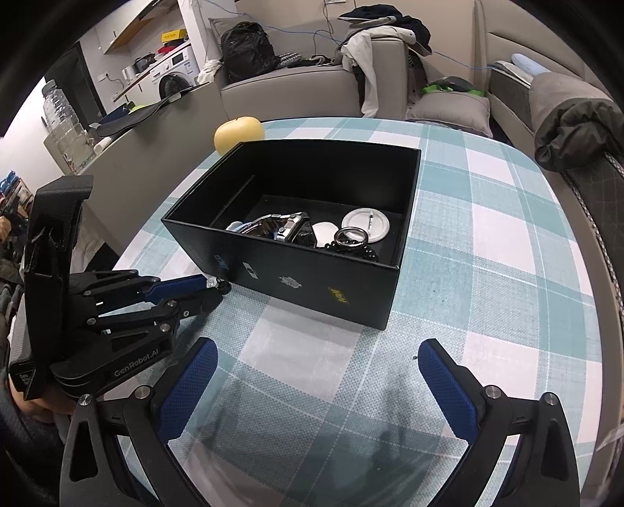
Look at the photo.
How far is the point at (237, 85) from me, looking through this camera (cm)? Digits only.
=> 110.3
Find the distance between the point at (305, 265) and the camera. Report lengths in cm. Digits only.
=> 12.4
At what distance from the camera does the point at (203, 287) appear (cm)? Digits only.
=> 18.8
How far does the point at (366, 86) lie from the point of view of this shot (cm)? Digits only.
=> 88.3
